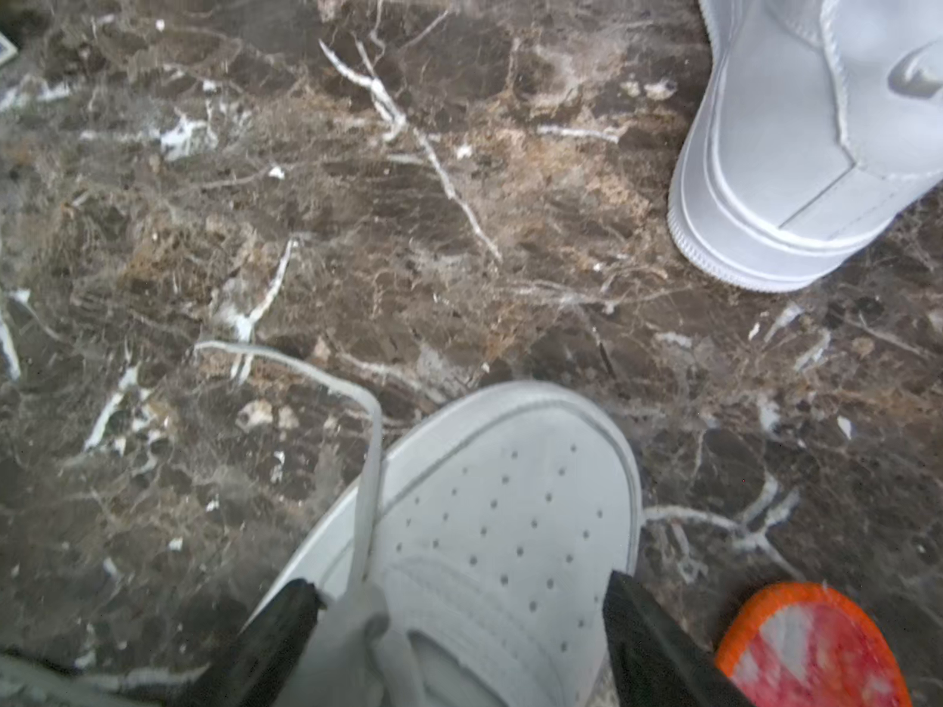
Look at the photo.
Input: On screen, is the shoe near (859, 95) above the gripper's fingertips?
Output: yes
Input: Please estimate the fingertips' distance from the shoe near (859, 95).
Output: 16cm
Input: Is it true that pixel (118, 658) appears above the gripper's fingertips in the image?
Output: no
